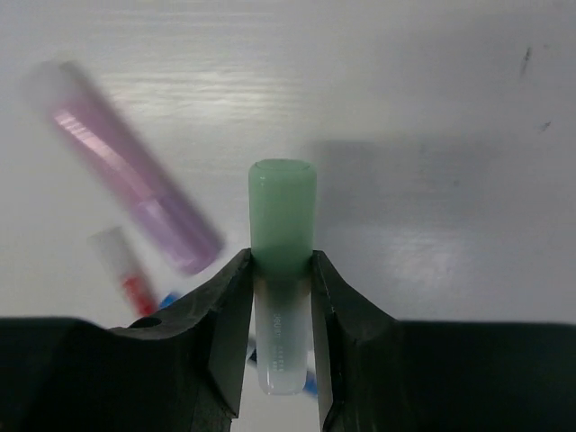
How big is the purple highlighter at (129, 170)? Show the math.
True size ≈ 12.7 cm
Endpoints: (38, 65), (210, 263)
Size in pixels = √((210 - 38)² + (263 - 65)²) = 262 px
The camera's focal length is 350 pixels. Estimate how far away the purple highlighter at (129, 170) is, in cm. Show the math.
Distance from the camera = focal length · true size / size in pixels = 350 · 12.7 / 262 = 17.0 cm
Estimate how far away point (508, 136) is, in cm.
15.6
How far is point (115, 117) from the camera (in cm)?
17.2
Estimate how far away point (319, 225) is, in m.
0.178
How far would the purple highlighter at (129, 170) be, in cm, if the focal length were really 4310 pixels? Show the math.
Distance from the camera = focal length · true size / size in pixels = 4310 · 12.7 / 262 = 208.9 cm
